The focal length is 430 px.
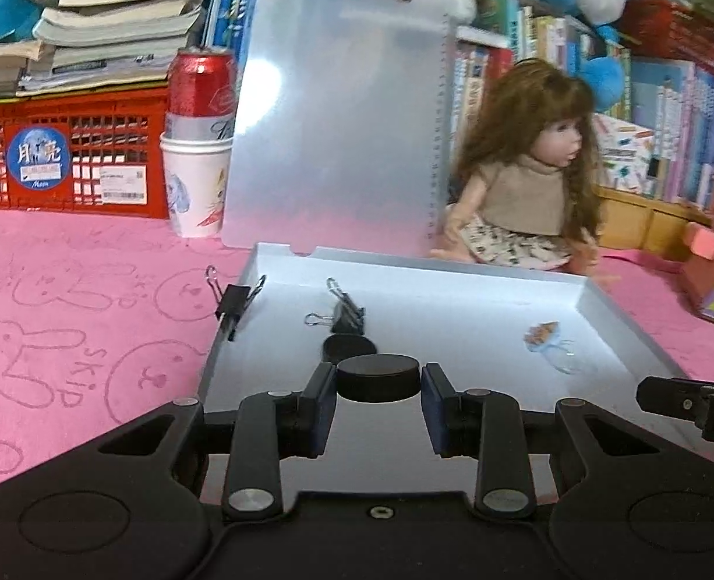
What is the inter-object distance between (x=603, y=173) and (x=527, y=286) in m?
0.278

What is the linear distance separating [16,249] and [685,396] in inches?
21.22

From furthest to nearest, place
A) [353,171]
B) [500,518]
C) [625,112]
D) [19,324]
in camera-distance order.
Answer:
[625,112] → [353,171] → [19,324] → [500,518]

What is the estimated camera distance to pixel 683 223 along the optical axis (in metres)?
0.528

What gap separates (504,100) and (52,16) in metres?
0.507

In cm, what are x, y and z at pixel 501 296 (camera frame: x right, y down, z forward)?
(12.5, 0.6, 36.5)

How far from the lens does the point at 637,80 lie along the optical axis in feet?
1.697

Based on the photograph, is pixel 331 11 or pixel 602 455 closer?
pixel 602 455

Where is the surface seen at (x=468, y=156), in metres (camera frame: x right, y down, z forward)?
(0.120, -0.144, 0.444)

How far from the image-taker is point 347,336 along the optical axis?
27.7 centimetres

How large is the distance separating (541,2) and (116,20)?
1.731 feet

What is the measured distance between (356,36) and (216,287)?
294mm

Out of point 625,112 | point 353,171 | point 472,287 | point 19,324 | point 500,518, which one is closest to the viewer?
point 500,518

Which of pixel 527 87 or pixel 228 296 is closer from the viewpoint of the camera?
pixel 228 296

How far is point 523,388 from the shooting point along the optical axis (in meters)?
0.268

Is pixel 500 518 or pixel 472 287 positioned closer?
pixel 500 518

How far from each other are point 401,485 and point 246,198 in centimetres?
29.9

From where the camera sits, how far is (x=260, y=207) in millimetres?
401

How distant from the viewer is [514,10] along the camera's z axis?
1.438 ft

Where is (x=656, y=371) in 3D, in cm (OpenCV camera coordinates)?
(22.1, 6.4, 26.4)

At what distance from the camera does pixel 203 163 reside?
37.8 centimetres

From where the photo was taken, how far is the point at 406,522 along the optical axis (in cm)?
5.7

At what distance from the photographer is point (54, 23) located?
0.323m
